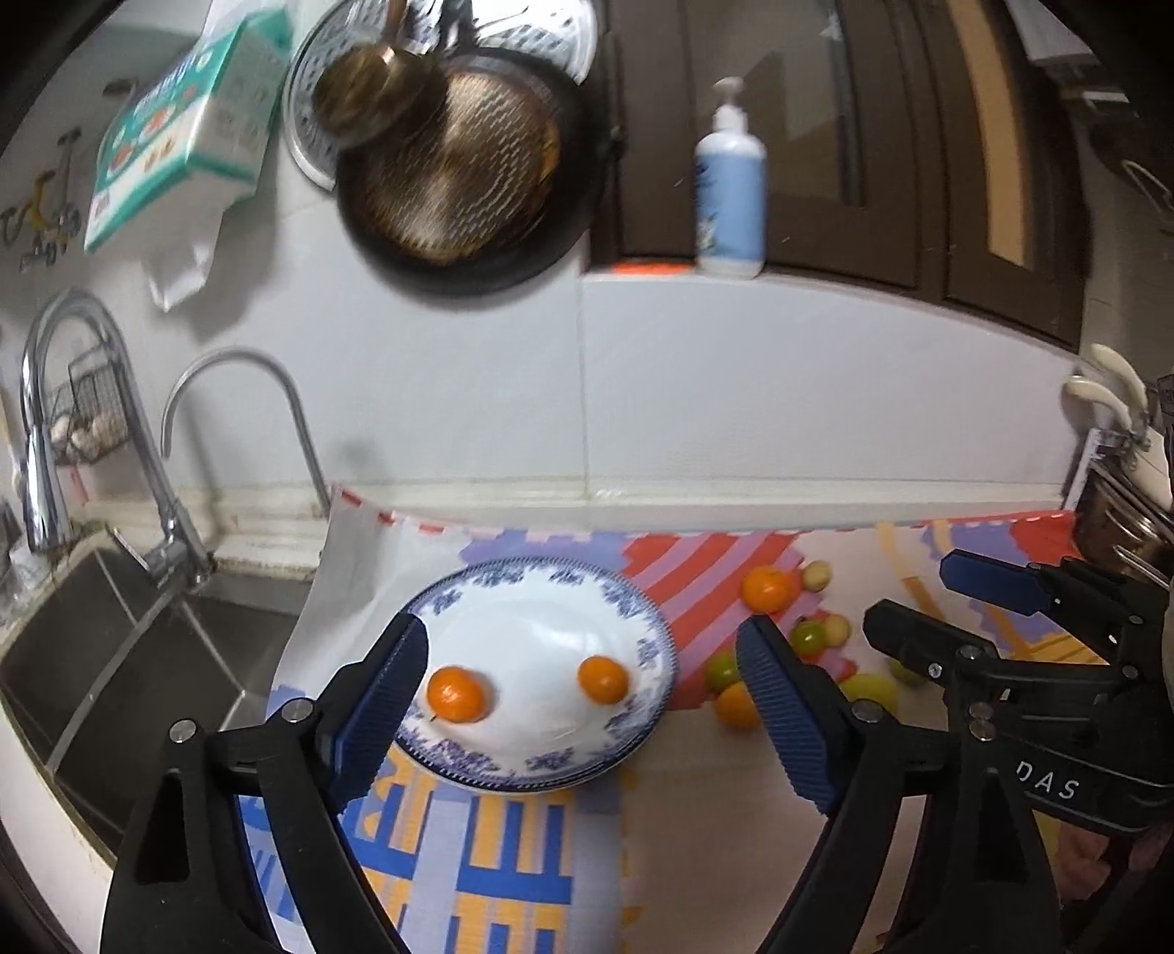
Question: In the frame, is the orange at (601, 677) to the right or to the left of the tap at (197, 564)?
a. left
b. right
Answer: b.

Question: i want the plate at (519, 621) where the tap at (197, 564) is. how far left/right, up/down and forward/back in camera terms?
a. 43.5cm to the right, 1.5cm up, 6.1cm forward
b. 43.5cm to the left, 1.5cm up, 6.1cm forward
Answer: b.

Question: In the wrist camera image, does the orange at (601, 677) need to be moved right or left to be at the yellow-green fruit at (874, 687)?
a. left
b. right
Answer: b.

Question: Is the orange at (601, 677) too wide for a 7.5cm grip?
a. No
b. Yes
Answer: a.

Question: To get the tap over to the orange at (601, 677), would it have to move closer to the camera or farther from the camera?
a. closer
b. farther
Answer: a.

